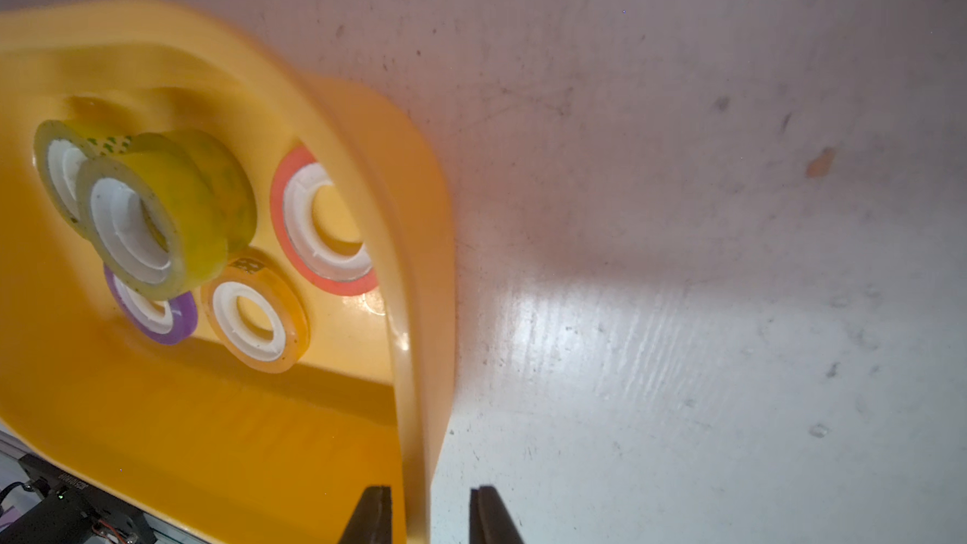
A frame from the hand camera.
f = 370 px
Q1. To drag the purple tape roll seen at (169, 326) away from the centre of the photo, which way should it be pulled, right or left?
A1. Left

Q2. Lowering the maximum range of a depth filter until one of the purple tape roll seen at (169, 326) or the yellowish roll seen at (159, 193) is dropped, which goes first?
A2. The purple tape roll

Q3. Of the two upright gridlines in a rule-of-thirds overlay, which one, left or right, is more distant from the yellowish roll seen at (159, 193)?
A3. Right

